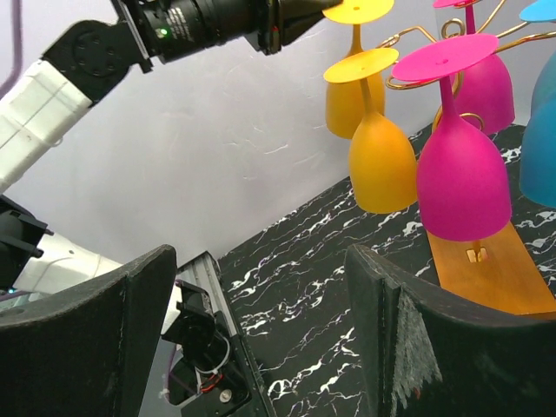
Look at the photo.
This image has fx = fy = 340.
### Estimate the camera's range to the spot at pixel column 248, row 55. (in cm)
67.7 centimetres

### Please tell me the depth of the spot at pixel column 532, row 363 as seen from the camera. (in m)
0.047 metres

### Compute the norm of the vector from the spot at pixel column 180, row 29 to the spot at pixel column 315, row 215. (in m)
0.511 metres

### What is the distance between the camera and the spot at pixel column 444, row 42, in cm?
28.3 centimetres

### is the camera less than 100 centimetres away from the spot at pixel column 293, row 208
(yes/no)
Yes

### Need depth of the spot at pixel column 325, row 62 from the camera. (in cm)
73.5 centimetres

